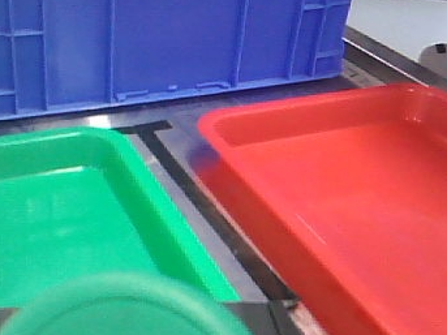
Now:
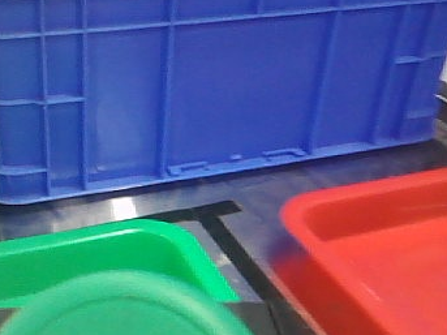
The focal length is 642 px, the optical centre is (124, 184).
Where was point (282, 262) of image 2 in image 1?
[199, 161]
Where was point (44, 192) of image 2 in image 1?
[13, 111]
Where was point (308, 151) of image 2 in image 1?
[233, 84]
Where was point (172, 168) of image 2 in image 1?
[119, 95]
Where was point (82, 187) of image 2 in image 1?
[44, 108]
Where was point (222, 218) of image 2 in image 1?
[156, 132]
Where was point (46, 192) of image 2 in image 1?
[14, 111]
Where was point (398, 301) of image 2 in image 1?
[283, 186]
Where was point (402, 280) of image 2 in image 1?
[290, 173]
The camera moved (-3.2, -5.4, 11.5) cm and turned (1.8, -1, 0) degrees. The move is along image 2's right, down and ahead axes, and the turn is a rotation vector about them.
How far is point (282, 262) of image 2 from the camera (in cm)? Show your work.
Same point in image 1: (199, 161)
Lens distortion: small
Corrected for the turn = (199, 161) rotated by (-1.8, 1, 0) degrees = (210, 181)
Disparity in y = 181 - 262 = -81 px
Pixels from centre = 181 - 184 = -3 px
Depth = (focal length · move down - pixels from centre · move ahead) / disparity = (642 · (-5.4) - (-3) · 11.5) / (-81) = (-3466.8 - (-34.5)) / (-81) = -3432.3 / (-81) = 42.4 cm
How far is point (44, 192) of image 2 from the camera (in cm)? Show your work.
Same point in image 1: (13, 111)
Lens distortion: small
Corrected for the turn = (13, 111) rotated by (-1.8, 1, 0) degrees = (25, 132)
Disparity in y = 132 - 192 = -60 px
Pixels from centre = 132 - 184 = -52 px
Depth = (focal length · move down - pixels from centre · move ahead) / disparity = (642 · (-5.4) - (-52) · 11.5) / (-60) = (-3466.8 - (-598)) / (-60) = -2868.8 / (-60) = 47.8 cm
